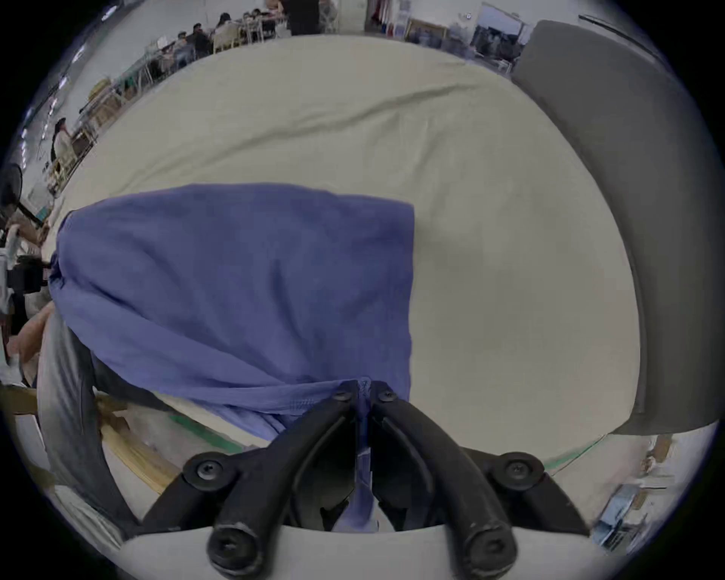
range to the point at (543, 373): 23 in
